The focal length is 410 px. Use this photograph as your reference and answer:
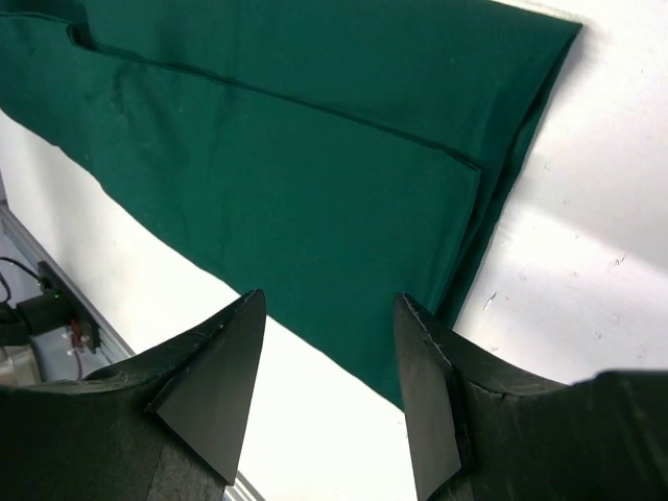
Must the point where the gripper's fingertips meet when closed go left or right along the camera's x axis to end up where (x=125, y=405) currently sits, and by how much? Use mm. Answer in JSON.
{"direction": "left", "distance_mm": 24}

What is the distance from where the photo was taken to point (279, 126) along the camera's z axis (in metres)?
0.262

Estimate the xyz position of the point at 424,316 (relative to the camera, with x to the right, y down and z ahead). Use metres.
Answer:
(0.023, 0.019, 0.115)

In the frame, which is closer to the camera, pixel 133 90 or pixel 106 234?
pixel 133 90

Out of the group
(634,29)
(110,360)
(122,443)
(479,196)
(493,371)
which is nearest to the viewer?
(122,443)

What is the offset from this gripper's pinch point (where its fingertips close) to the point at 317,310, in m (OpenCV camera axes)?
(-0.012, 0.025, 0.140)

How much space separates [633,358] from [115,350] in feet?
2.138

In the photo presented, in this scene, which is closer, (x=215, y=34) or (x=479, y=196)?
(x=479, y=196)

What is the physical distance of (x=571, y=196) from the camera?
17.5 cm

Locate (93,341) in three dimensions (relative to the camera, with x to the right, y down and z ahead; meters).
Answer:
(-0.401, 0.151, 0.654)

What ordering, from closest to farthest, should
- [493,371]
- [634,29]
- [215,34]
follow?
[493,371] → [634,29] → [215,34]

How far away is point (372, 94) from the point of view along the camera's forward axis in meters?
0.215

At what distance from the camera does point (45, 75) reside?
43.9 centimetres

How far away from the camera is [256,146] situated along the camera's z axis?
11.01 inches

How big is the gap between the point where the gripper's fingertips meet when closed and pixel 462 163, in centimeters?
9.5

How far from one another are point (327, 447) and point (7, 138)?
0.688 meters

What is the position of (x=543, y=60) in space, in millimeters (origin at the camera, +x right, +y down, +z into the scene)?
(79, -74, 160)

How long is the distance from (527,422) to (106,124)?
14.81 inches

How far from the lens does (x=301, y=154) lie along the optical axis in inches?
10.14

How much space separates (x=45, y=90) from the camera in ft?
1.483

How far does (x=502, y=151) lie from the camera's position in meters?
0.182

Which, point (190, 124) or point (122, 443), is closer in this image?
point (122, 443)

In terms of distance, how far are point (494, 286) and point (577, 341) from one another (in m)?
0.045

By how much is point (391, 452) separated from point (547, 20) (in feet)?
0.915

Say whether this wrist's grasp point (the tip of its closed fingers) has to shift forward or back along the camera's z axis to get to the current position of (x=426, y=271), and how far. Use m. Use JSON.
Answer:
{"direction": "forward", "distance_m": 0.079}

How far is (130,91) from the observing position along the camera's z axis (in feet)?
0.986

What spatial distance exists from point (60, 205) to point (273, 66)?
19.71 inches
